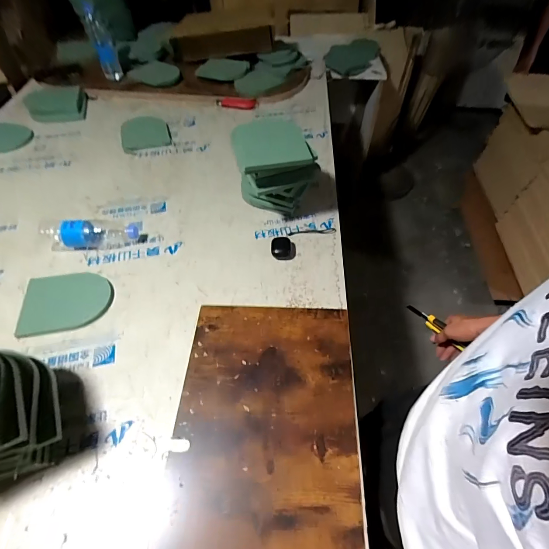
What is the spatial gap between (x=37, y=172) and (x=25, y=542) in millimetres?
934

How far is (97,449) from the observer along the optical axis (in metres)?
0.57

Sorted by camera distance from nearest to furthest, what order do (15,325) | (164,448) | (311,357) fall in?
(164,448) < (311,357) < (15,325)

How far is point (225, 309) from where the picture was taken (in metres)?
0.73

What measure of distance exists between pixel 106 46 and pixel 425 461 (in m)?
1.65

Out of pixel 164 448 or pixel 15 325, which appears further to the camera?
pixel 15 325

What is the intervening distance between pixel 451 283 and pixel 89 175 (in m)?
1.80

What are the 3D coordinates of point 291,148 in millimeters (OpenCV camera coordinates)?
(48, -317, 874)

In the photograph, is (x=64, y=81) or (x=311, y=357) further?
(x=64, y=81)

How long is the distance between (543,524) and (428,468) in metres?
0.23

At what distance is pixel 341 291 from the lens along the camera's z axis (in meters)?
0.76

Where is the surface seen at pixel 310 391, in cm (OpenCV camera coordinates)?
(6.9, 22.4, 61.1)

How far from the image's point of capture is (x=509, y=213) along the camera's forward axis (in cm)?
182.9

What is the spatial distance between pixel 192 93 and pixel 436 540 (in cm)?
147.1

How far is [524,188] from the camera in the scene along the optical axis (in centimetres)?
175.3

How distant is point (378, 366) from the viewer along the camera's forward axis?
4.757 feet

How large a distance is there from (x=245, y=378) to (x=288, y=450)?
0.15m

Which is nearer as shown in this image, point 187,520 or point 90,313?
point 187,520

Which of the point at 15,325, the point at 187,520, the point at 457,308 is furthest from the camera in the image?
the point at 457,308

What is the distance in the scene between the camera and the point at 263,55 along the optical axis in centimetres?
148.2

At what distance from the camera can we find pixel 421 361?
4.688 feet

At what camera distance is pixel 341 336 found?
0.68m

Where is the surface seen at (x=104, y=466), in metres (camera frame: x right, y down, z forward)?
(-0.279, 0.319, 0.548)
